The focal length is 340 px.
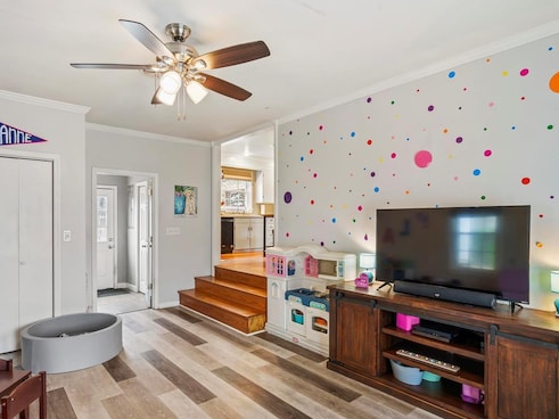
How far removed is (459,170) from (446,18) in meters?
1.18

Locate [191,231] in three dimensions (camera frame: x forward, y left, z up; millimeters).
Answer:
(5724, 1500, -382)

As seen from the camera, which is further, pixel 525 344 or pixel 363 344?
pixel 363 344

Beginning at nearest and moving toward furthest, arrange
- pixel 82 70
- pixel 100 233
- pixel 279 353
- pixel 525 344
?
1. pixel 525 344
2. pixel 82 70
3. pixel 279 353
4. pixel 100 233

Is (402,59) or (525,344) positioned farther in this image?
(402,59)

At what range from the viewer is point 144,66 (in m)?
2.28

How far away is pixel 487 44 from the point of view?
279 centimetres

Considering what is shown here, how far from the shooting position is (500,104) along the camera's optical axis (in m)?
2.77

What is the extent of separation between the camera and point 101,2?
6.99ft

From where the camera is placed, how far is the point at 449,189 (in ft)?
9.94

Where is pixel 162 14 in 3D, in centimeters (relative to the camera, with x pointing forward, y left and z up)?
(225, 78, 129)

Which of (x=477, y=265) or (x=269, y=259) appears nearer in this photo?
(x=477, y=265)

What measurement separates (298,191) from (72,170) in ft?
8.99

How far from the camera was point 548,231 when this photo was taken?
2.53 meters

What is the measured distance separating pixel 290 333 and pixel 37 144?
357 centimetres

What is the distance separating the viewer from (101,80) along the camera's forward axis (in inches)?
128

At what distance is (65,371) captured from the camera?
9.99ft

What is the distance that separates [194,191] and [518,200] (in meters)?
4.52

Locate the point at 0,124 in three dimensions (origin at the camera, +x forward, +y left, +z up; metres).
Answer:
(3.48, 2.94, 0.89)

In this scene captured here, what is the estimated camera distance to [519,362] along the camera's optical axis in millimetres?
2167

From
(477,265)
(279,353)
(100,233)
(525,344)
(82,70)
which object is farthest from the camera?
(100,233)

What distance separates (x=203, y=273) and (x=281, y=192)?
2272 millimetres

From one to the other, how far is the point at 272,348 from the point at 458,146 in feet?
8.87
